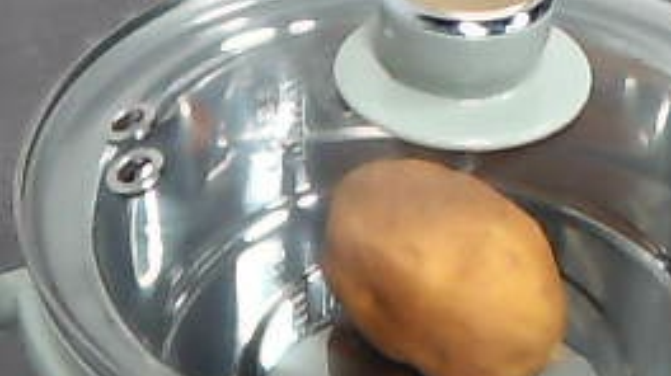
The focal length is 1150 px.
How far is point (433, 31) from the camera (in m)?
0.29
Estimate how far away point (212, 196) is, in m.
0.38
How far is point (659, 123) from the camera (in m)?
0.40
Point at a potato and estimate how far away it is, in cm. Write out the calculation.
Pixel: (438, 268)
Edge pixels: (330, 207), (557, 342)
Apparent size = sqrt((557 - 330)**2 + (342 - 207)**2) = 264 px
Actual size ~ 8.4 cm
Depth = focal length * actual size / apparent size = 1150 * 8.4 / 264 = 36.6 cm
